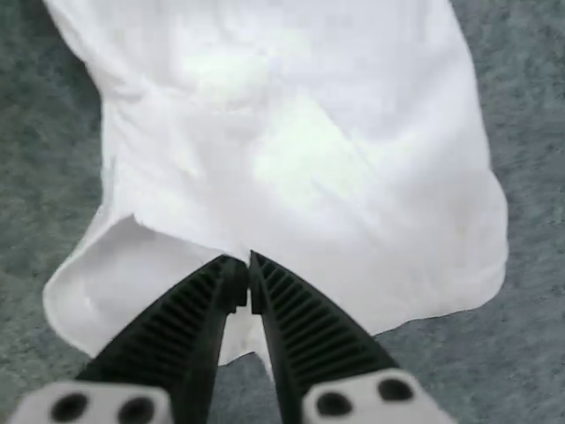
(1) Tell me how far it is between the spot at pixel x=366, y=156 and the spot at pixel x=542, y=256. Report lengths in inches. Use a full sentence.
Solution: distance from the spot at pixel x=366, y=156 to the spot at pixel x=542, y=256 is roughly 4.7 inches
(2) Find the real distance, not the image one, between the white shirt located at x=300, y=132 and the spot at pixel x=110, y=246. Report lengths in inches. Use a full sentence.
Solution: The direct distance between the white shirt located at x=300, y=132 and the spot at pixel x=110, y=246 works out to 3.5 inches.
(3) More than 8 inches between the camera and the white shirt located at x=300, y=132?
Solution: no
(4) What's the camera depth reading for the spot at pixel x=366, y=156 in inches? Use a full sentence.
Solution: Relative to the camera, the spot at pixel x=366, y=156 sits at a depth of 6.8 inches.
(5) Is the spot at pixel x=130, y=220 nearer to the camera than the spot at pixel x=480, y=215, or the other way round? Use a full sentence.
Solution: Of the spot at pixel x=130, y=220 and the spot at pixel x=480, y=215, the one nearer the lens is the spot at pixel x=130, y=220.
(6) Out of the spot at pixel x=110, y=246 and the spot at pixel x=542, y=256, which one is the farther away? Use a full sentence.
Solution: Of the pair the spot at pixel x=110, y=246 and the spot at pixel x=542, y=256, the one farther out is the spot at pixel x=542, y=256.
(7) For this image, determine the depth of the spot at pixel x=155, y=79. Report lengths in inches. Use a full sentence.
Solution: Relative to the camera, the spot at pixel x=155, y=79 sits at a depth of 5.8 inches.
